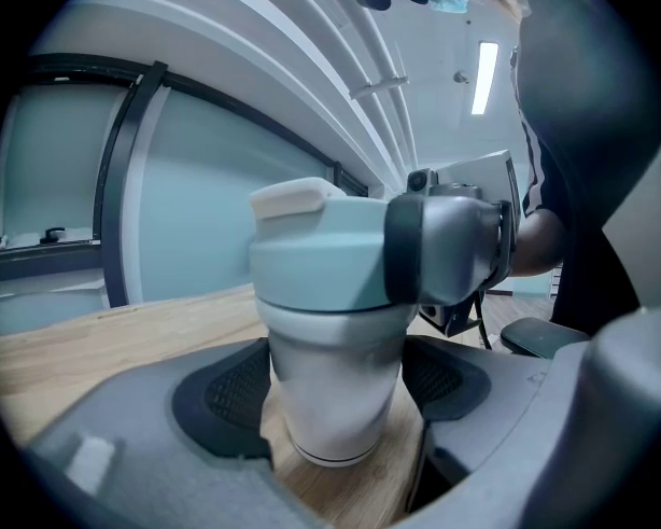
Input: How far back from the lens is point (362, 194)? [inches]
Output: approx. 90.0 in
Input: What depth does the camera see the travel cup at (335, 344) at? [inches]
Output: approx. 2.1 in
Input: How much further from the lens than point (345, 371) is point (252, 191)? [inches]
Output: approx. 34.6 in
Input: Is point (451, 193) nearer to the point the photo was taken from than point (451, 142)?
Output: yes
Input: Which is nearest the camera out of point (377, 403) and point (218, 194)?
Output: point (377, 403)
